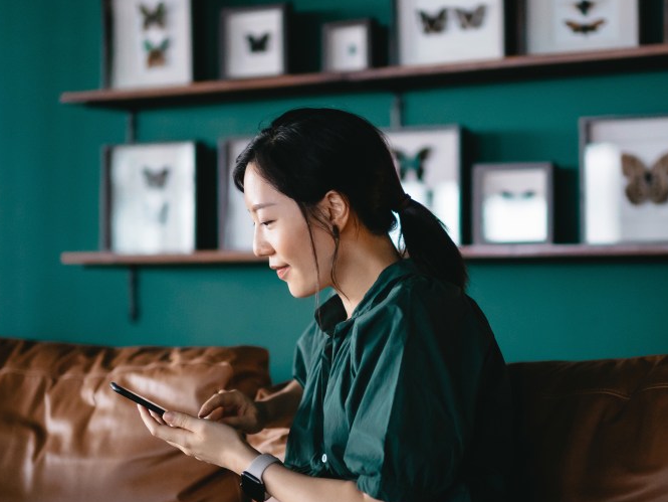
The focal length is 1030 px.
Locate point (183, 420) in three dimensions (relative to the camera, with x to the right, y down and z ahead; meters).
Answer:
(-0.23, 0.26, 1.57)

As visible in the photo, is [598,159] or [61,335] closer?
[598,159]

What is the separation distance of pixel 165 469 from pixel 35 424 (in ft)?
1.17

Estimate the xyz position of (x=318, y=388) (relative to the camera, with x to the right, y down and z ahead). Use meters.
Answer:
(-0.02, 0.23, 1.70)

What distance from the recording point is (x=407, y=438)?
1373mm

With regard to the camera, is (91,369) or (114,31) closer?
(91,369)

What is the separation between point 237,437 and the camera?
154cm

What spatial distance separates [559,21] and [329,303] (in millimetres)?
1128

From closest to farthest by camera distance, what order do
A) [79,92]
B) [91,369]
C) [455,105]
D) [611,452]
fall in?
[611,452], [91,369], [455,105], [79,92]

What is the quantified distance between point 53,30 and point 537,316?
1819mm

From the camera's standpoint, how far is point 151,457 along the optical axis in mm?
2098

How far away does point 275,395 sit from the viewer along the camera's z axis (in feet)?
6.41

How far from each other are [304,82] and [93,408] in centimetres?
106

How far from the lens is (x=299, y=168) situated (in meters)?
1.62

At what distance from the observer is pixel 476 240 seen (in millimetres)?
2646

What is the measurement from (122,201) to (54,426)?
1.05 meters

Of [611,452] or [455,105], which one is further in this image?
[455,105]

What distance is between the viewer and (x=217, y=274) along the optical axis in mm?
3095

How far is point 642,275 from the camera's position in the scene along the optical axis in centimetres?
256

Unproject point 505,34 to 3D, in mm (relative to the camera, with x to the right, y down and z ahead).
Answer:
(439, -551, 2618)

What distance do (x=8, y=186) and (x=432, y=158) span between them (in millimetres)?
1501

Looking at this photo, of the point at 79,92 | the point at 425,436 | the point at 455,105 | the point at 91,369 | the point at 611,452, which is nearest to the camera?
the point at 425,436

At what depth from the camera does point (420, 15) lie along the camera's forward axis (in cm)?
273
